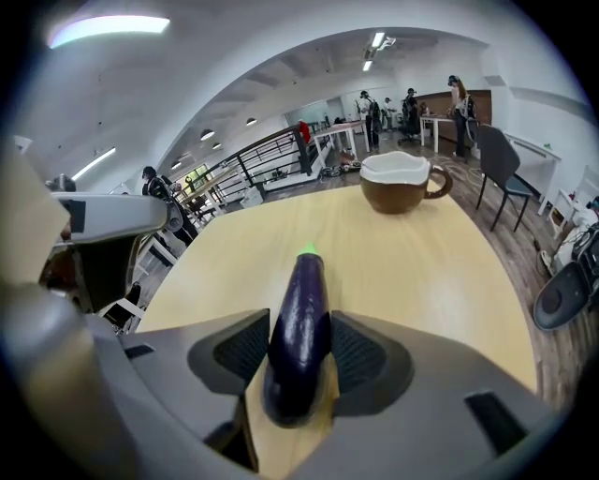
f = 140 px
How distant is pixel 360,277 from the cup at 397,183?
Options: 8 inches | 13 inches | 5 inches | 3 inches
5 inches
Roughly how far is pixel 299,227 from pixel 387,222 in the actual scene?
Options: 5 inches | 3 inches
5 inches
Estimate the camera's range to the cup at 397,183.
Options: 22 inches | 5 inches | 3 inches | 11 inches
5 inches
If you measured straight from pixel 228,277 to pixel 297,189 with a ruler, what would you get?
Options: 94 inches | 51 inches
94 inches
Distance from camera: which is greater, pixel 297,189 or pixel 299,227?
Options: pixel 299,227 | pixel 297,189
pixel 297,189
depth check: pixel 360,277 vs pixel 314,155, which is farther
Options: pixel 360,277 | pixel 314,155
pixel 314,155
Which one is deeper in the image, pixel 228,277 or pixel 387,222?
Options: pixel 387,222 | pixel 228,277
pixel 228,277
